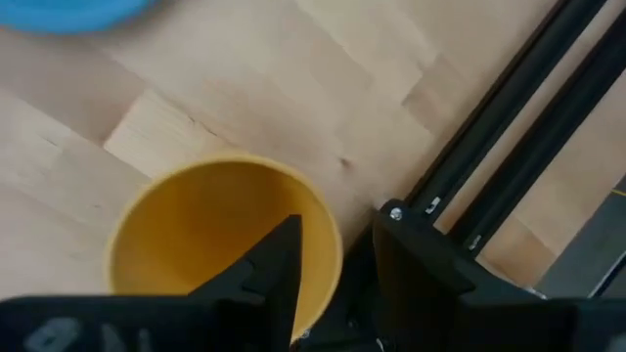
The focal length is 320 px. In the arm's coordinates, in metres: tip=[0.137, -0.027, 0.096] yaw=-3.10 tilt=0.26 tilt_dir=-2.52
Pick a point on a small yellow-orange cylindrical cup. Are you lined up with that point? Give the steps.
Small yellow-orange cylindrical cup: at (220, 240)
Going straight down, the gripper lands at: (293, 168)
Offset right in the image ≈ -0.050 m
Offset up in the image ≈ -0.046 m
Image right, in the arm's axes = (cos(yaw), sin(yaw)) = (cos(-3.10), sin(-3.10)) = (-0.999, -0.042)
Image up, in the arm's axes = (-sin(yaw), cos(yaw)) = (0.042, -0.999)
Move = offset right × image right + offset up × image up = -0.050 × (-0.999, -0.042) + (-0.046) × (0.042, -0.999) = (0.048, 0.048) m
Target = tip + move = (0.137, -0.027) + (0.048, 0.048) = (0.185, 0.021) m
Distance to move = √(0.048² + 0.048²) = 0.068 m
Lined up (within 0.02 m)? 0.068 ≥ 0.02, so no
